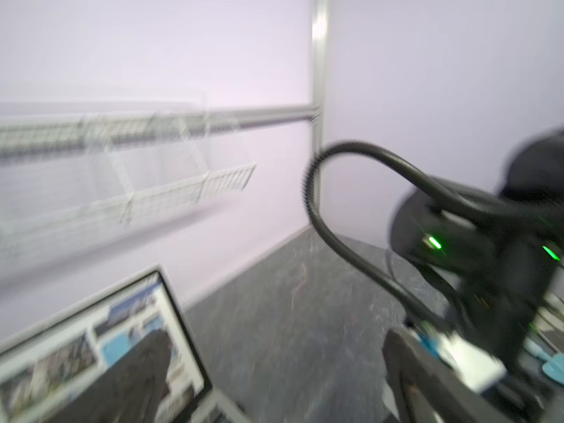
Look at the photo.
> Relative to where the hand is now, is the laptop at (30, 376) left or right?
Left!
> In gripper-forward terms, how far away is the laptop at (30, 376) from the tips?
Close to 3.4 inches.
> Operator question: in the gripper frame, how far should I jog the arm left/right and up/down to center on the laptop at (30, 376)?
The gripper should go 10.0 inches left and 6.8 inches down.
